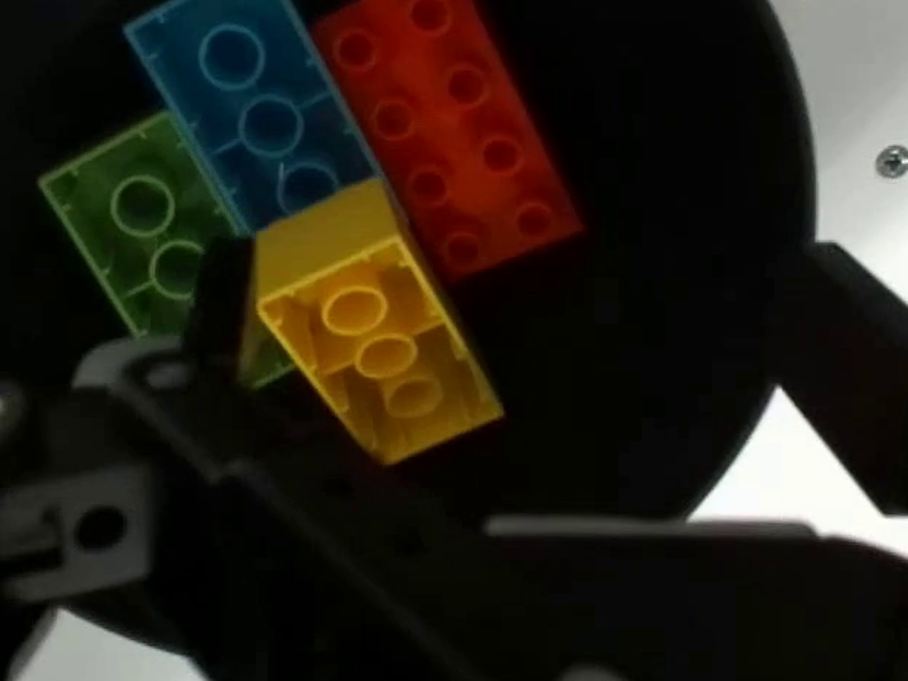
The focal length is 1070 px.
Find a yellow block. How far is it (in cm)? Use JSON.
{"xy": [356, 316], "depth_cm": 17.7}
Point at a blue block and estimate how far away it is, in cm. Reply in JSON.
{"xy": [220, 41], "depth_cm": 20.1}
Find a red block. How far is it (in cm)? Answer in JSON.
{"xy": [402, 41], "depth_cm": 19.6}
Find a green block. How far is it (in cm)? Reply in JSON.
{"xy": [129, 195], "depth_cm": 22.1}
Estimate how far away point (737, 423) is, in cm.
19.2
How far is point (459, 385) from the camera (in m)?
0.19
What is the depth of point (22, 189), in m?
0.23
